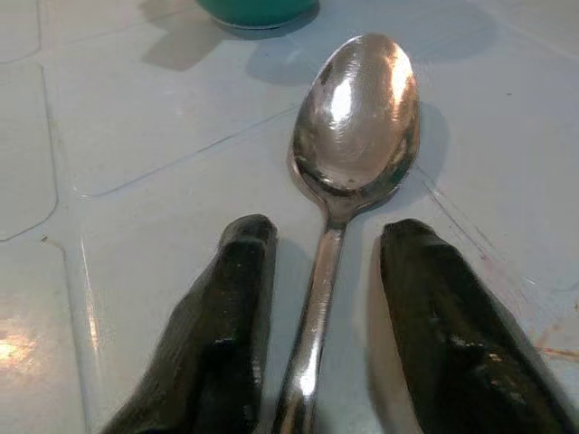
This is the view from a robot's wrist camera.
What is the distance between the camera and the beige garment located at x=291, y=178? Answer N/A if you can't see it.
N/A
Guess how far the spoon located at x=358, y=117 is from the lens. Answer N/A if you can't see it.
12 cm
